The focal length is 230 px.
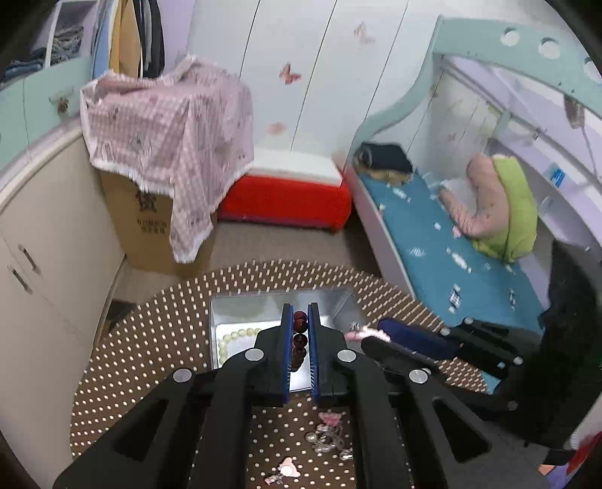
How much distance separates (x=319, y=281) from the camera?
323 mm

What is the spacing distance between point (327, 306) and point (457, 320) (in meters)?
0.72

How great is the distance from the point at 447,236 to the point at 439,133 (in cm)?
84.0

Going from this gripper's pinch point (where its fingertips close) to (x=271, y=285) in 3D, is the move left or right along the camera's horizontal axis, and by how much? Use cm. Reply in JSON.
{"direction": "left", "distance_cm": 4.0}

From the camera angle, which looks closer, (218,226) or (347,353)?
(347,353)

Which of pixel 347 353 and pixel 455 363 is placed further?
pixel 455 363

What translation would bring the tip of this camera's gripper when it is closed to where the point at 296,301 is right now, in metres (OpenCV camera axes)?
(-0.006, 0.015, 0.100)

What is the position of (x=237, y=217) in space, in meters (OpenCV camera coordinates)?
(-0.384, -0.204, 1.330)

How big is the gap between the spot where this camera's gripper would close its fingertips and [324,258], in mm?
1238

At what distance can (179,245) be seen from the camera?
2.295 ft

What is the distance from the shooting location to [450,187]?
1.24 m

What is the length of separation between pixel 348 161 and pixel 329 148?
0.16 meters

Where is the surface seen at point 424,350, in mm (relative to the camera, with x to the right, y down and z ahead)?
(83, 67, 132)

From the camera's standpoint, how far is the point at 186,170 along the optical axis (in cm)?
59.8

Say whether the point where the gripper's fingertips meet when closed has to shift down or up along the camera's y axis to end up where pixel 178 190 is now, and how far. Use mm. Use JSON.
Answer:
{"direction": "up", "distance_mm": 221}

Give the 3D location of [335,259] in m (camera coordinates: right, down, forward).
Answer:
(0.197, 0.045, 1.373)

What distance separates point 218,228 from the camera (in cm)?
134.6

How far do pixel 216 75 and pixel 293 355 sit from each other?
3.927 feet

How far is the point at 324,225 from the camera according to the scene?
144.5 cm

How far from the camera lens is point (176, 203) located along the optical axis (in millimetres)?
623

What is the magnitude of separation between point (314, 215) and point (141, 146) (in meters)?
1.01

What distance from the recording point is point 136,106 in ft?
1.52

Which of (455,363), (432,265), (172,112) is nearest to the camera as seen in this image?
(455,363)

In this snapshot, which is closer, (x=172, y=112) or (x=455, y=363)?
(x=455, y=363)

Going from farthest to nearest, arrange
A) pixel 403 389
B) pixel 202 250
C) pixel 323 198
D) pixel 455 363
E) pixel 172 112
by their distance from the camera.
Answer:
pixel 323 198
pixel 202 250
pixel 172 112
pixel 455 363
pixel 403 389

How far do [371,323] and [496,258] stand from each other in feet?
4.45

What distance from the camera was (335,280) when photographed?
0.33 metres
